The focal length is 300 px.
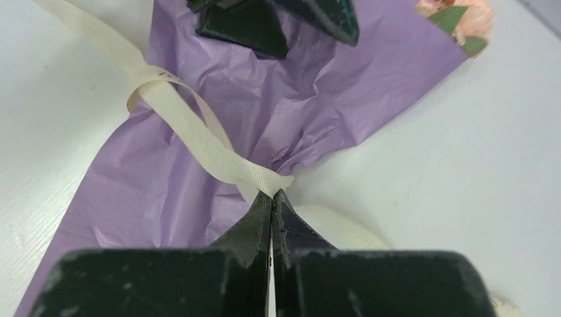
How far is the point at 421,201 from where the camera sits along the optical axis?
1.022ft

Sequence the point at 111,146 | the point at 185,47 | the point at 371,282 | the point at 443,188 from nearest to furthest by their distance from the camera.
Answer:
1. the point at 371,282
2. the point at 111,146
3. the point at 185,47
4. the point at 443,188

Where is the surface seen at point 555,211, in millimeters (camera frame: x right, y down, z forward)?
(307, 59, 342)

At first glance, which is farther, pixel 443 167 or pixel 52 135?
pixel 443 167

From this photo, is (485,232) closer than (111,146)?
No

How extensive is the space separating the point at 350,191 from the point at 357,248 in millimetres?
54

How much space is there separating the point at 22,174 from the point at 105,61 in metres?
0.118

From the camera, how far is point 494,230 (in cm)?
32.3

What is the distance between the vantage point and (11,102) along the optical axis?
25.0 cm

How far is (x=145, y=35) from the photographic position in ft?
0.923

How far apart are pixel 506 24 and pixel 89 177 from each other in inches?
18.93

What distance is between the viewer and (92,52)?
269 mm

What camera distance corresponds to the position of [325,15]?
0.602 ft

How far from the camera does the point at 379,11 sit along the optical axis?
250 mm

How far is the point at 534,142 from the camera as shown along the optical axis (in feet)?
1.153

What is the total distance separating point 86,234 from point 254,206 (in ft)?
0.609

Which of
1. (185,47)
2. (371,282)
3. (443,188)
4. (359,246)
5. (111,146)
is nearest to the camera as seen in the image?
(371,282)

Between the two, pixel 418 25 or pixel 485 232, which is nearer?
pixel 418 25

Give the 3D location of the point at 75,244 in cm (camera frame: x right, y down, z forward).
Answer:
(-16.0, 6.7, 23.0)

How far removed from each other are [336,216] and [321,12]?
0.183 metres

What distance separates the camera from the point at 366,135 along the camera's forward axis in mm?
299

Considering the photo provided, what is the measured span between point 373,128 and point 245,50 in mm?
141

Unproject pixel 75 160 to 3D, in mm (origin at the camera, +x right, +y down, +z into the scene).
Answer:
(-175, 2, 253)
